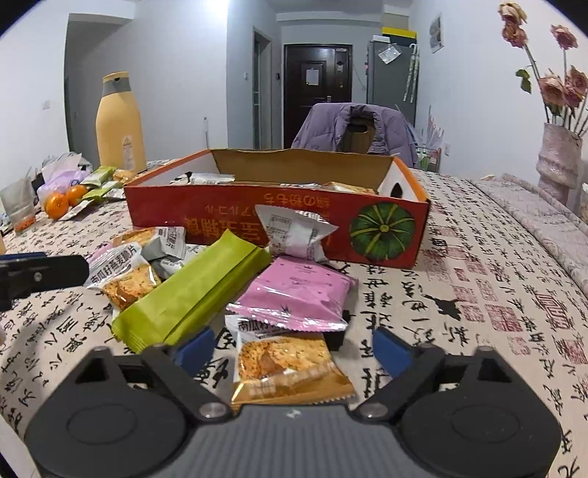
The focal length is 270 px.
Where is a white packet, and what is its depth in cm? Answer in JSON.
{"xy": [294, 233], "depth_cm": 21.0}
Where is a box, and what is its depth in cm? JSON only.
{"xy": [380, 229], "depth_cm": 23.5}
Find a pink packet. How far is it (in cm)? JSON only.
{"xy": [297, 294], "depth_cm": 17.2}
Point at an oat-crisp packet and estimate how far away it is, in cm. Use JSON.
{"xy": [289, 369], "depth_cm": 12.0}
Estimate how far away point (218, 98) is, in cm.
238.8
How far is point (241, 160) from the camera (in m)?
0.46
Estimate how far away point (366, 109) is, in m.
1.07
